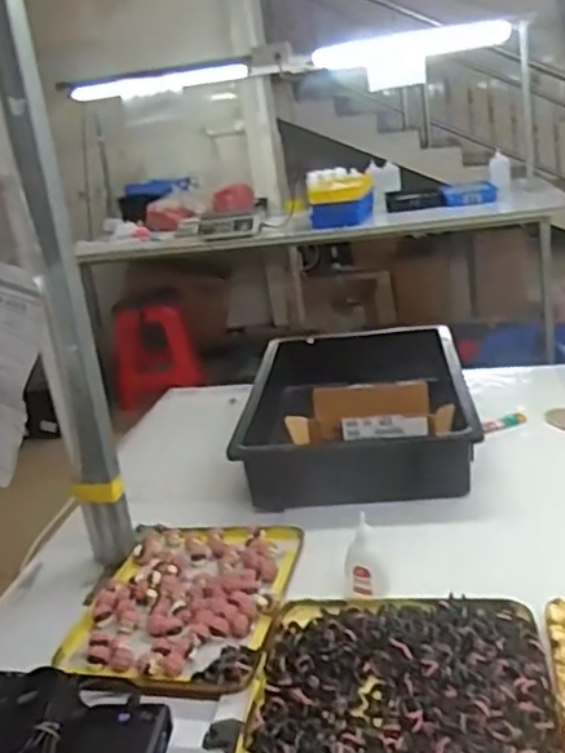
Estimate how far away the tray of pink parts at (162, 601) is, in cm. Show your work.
Opposite edges: (52, 665), (302, 531)
Real span ≈ 29.8 cm
Span in the image = √((302 - 52)² + (665 - 531)²) = 284 px
Focal length ≈ 730 px
Distance = focal length × real span / span in the image = 730 × 29.8 / 284 = 76.6 cm
